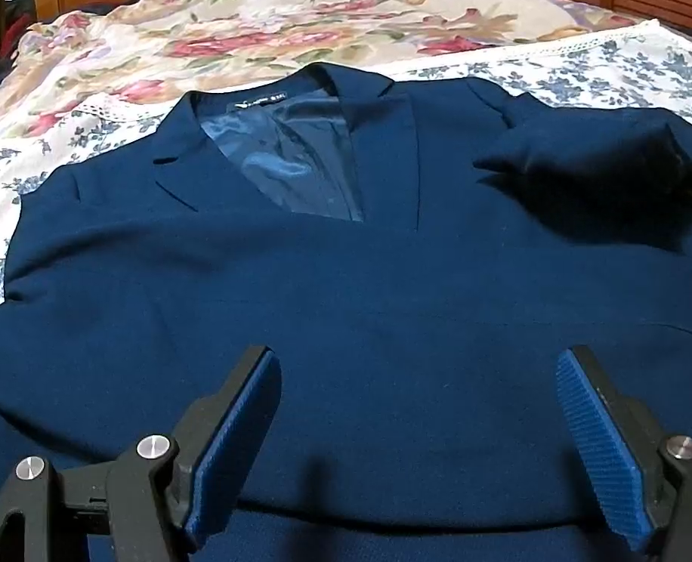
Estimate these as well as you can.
- farther of the point at (567, 536) and the point at (656, 75): The point at (656, 75)
- real distance the point at (567, 536) to the point at (656, 75): 56.0 cm
- the point at (671, 249) to the point at (60, 384) depth separation: 4.1 cm
- the point at (242, 535) camera depth: 12.6 cm
- distance from camera to the point at (653, 248): 21.0 cm
- range the point at (653, 248) to the point at (242, 535): 23.3 cm
